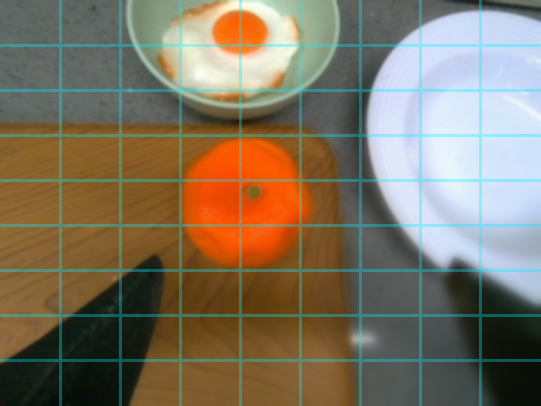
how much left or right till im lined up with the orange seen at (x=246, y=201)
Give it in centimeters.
left 2.2 cm
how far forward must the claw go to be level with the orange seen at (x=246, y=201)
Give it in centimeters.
roughly 7.1 cm
